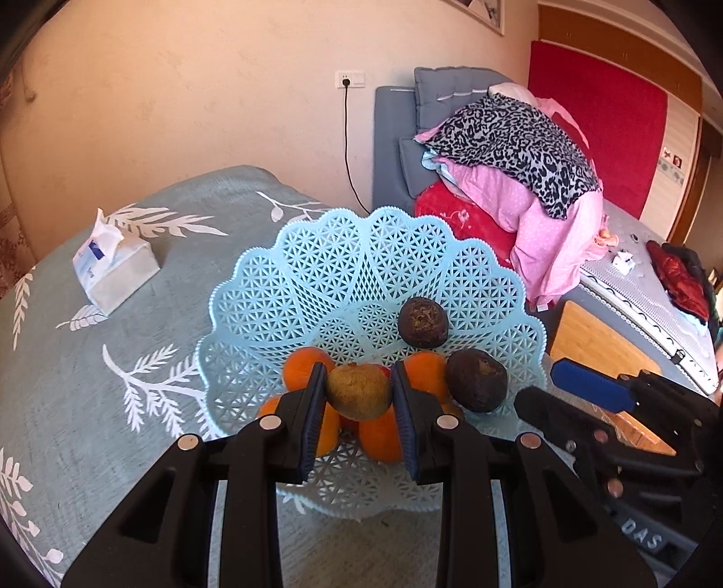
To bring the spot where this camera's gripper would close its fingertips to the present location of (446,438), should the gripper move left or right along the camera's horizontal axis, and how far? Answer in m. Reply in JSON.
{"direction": "right", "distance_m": 0.026}

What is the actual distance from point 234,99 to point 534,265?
137.0 cm

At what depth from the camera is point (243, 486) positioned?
2.04 inches

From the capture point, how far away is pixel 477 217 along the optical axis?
115.1cm

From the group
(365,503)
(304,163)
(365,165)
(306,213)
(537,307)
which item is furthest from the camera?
(365,165)

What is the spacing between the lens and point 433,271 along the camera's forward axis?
22.3 cm

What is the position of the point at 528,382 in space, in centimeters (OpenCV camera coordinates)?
(9.9, 4.9, 13.5)

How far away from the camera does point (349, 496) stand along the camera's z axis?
0.105 m

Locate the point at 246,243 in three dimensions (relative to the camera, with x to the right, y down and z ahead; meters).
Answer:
(-0.131, -0.064, 0.301)

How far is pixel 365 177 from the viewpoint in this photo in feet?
4.837

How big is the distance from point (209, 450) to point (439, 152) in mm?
1400

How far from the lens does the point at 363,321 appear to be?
220 mm

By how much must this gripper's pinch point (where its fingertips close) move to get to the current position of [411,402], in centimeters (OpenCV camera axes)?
(1.9, 0.1, -4.0)

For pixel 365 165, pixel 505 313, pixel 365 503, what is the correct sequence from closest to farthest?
pixel 365 503
pixel 505 313
pixel 365 165

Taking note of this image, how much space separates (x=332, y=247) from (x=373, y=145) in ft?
4.549

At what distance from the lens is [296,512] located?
126 millimetres

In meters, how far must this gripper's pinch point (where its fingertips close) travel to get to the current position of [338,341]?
0.080

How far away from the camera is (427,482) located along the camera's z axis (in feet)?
0.215

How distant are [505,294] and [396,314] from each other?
8.8 centimetres

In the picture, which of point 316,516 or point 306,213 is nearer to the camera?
point 316,516

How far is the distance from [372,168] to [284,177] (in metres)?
0.551

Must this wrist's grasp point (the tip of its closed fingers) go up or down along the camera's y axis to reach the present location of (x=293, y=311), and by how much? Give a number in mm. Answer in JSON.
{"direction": "up", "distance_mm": 25}

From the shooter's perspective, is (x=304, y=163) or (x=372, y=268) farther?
(x=304, y=163)

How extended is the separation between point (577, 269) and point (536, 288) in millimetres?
210

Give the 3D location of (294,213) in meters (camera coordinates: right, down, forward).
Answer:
(-0.084, -0.111, 0.346)

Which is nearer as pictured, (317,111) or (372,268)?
(372,268)

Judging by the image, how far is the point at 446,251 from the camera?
216 millimetres
